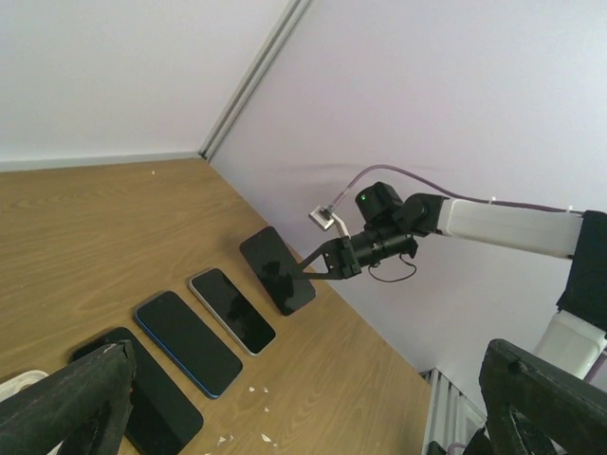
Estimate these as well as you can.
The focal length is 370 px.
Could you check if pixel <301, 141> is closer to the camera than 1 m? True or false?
True.
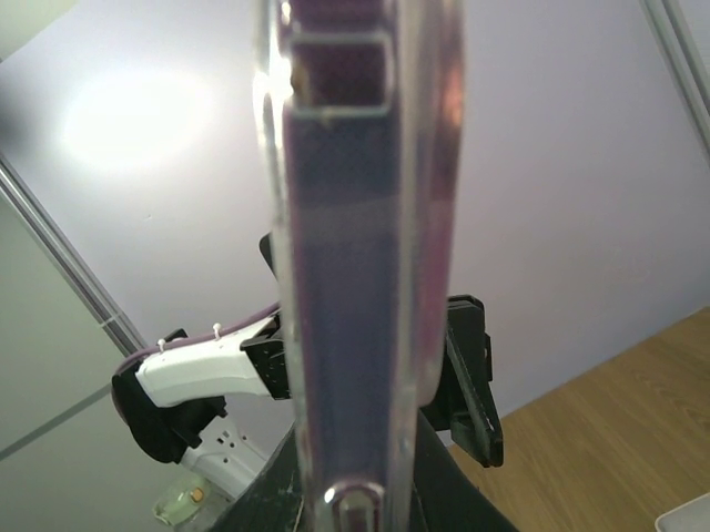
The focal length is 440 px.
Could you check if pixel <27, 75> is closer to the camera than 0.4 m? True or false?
False.
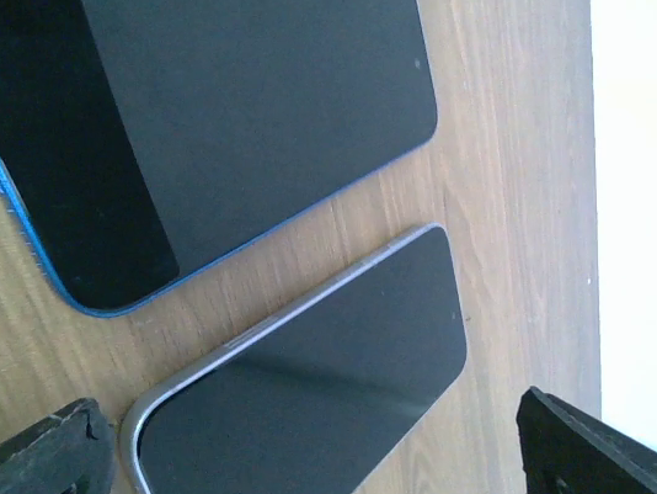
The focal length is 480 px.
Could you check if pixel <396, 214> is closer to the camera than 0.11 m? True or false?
False.
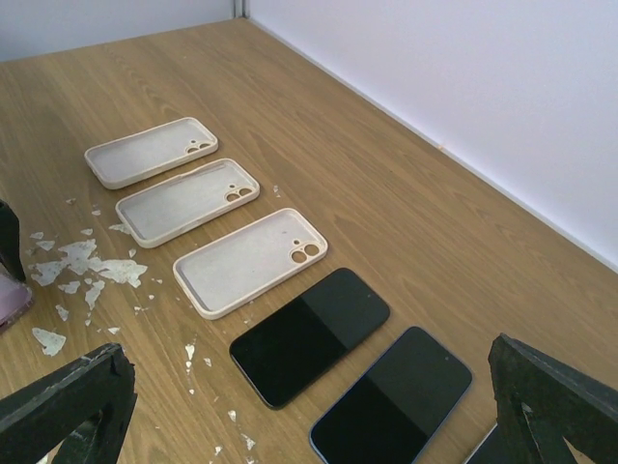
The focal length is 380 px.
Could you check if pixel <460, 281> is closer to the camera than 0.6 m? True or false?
True.
